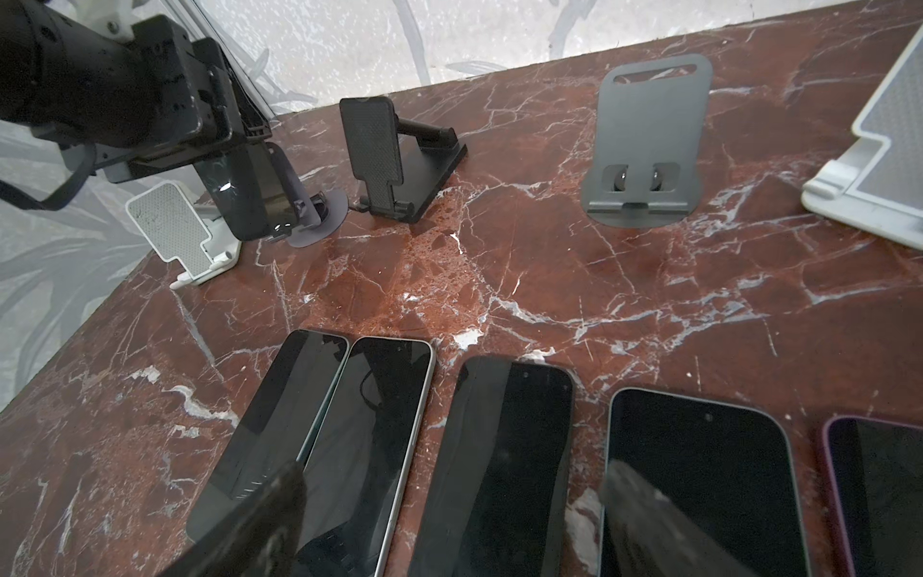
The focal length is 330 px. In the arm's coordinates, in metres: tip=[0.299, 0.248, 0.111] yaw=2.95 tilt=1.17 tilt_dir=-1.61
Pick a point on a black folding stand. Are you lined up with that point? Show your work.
Black folding stand: pixel (395, 159)
Where the gripper would land if lowered vertically: (510, 514)
Gap right in the image ≈ -0.060 m
Gap up in the image ≈ 0.244 m
Image right, in the arm's axes = (cos(yaw), sin(yaw)) = (cos(2.95), sin(2.95)) = (-0.982, 0.190)
Image up, in the arm's axes = (-sin(yaw), cos(yaw)) = (-0.190, -0.982)
Move = gap right * image right + gap up * image up = -0.060 * (-0.982, 0.190) + 0.244 * (-0.190, -0.982) = (0.013, -0.251) m
Target = tip + move = (0.299, 0.248) + (0.013, -0.251) = (0.312, -0.003) m
Distance to move = sqrt(0.013^2 + (-0.251)^2) = 0.251 m
Lined up (within 0.02 m)? 0.251 >= 0.02, so no
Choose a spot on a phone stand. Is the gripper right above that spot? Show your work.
Phone stand: pixel (320, 219)
Where the gripper would land if lowered vertically: (510, 514)
Gap right in the image ≈ -0.184 m
Gap up in the image ≈ 0.275 m
Image right, in the arm's axes = (cos(yaw), sin(yaw)) = (cos(2.95), sin(2.95)) = (-0.982, 0.190)
Image up, in the arm's axes = (-sin(yaw), cos(yaw)) = (-0.190, -0.982)
Move = gap right * image right + gap up * image up = -0.184 * (-0.982, 0.190) + 0.275 * (-0.190, -0.982) = (0.128, -0.305) m
Target = tip + move = (0.299, 0.248) + (0.128, -0.305) = (0.427, -0.057) m
Distance to move = sqrt(0.128^2 + (-0.305)^2) = 0.331 m
Lined up (within 0.02 m)? 0.331 >= 0.02, so no
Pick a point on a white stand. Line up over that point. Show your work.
White stand: pixel (174, 224)
Where the gripper would land if lowered vertically: (510, 514)
Gap right in the image ≈ -0.328 m
Gap up in the image ≈ 0.260 m
Image right, in the arm's axes = (cos(yaw), sin(yaw)) = (cos(2.95), sin(2.95)) = (-0.982, 0.190)
Image up, in the arm's axes = (-sin(yaw), cos(yaw)) = (-0.190, -0.982)
Move = gap right * image right + gap up * image up = -0.328 * (-0.982, 0.190) + 0.260 * (-0.190, -0.982) = (0.273, -0.318) m
Target = tip + move = (0.299, 0.248) + (0.273, -0.318) = (0.572, -0.070) m
Distance to move = sqrt(0.273^2 + (-0.318)^2) = 0.419 m
Lined up already (within 0.02 m)? 0.419 >= 0.02, so no
